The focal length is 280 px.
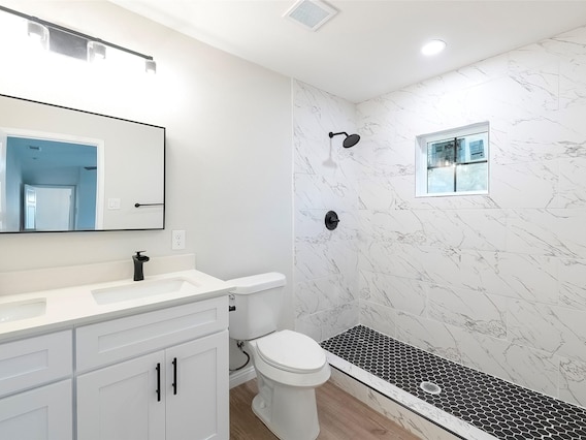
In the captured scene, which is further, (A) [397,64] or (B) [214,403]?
(A) [397,64]

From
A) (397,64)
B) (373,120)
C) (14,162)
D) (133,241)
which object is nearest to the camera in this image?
(14,162)

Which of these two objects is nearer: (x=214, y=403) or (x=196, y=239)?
(x=214, y=403)

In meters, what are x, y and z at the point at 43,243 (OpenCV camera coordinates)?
(-1.20, 0.11, 1.36)

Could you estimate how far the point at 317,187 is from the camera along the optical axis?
2.53m

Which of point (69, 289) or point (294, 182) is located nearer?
point (69, 289)

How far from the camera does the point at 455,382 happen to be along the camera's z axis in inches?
76.6

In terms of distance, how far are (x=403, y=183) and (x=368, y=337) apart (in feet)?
4.86

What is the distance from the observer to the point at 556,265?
1.76 metres

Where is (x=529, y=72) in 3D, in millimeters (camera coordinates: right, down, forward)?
(1591, -989, 1852)

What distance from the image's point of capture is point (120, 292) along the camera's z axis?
4.74 ft

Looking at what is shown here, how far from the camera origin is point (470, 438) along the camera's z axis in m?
1.42

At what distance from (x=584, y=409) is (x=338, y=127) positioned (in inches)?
105

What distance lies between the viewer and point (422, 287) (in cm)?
240

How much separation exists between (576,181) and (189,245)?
2449 millimetres

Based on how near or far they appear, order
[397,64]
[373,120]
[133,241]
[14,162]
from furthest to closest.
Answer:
[373,120]
[397,64]
[133,241]
[14,162]

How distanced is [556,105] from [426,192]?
996mm

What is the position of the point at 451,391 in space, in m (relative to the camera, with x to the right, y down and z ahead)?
(1.05, 1.14, 1.84)

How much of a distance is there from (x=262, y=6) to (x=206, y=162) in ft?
3.13

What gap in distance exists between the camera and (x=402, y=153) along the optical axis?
2519 millimetres

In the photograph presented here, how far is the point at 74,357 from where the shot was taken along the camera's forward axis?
3.33ft

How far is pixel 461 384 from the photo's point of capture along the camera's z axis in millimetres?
1925

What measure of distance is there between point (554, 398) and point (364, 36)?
8.58 ft
